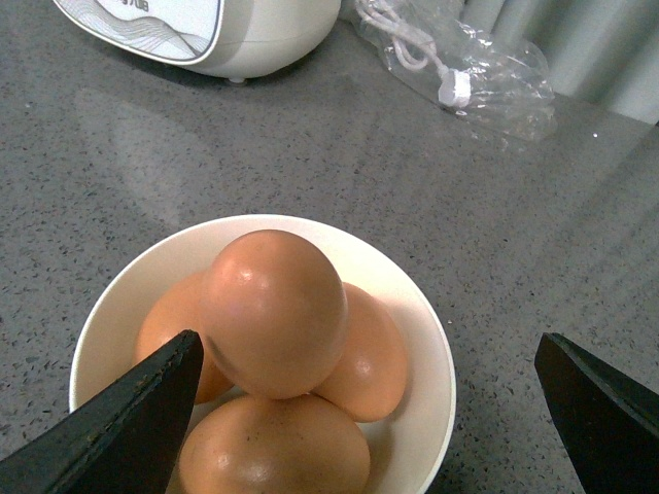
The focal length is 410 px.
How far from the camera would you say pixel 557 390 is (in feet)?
0.304

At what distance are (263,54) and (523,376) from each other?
27.2 cm

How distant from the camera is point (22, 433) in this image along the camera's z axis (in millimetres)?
140

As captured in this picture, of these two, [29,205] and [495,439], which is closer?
[495,439]

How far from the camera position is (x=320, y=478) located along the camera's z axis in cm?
10.9

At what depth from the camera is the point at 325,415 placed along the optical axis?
0.124 m

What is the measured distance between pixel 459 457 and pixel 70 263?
192mm

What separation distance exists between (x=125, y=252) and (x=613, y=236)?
1.059ft

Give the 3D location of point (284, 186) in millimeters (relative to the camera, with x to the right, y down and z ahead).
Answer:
(-29, -41, 259)

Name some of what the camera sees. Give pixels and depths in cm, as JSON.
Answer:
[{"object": "bowl", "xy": [434, 340], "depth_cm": 14.5}]

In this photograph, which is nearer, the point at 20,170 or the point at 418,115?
the point at 20,170

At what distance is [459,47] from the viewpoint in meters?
0.373

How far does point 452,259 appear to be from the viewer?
0.800ft

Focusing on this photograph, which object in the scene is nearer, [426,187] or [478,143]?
[426,187]

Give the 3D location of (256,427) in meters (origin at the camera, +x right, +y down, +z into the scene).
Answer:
(-0.021, 0.049, 0.114)

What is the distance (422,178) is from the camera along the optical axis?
0.978 ft

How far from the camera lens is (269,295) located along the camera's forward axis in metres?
0.100

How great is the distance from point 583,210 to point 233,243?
303 mm
